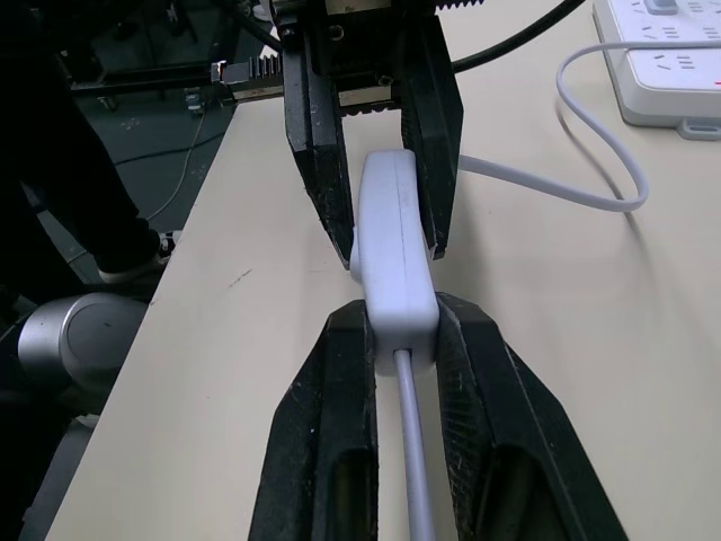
- Please identify which of the surface at (417, 96) and the surface at (692, 319) is nearest the camera.
- the surface at (417, 96)
- Can you tell me which is farther away, the surface at (299, 156) or the surface at (602, 80)?
- the surface at (602, 80)
- Camera distance of the surface at (370, 186) in inches?
- 4.3 in
- What distance separates the surface at (367, 289) from the camera in inches?
- 3.6 in
- camera to the surface at (414, 186) distance pls
(in inches)
- 4.3 in
- Quick check: how far is the surface at (414, 186) from the surface at (299, 156) in inches?
- 1.4 in
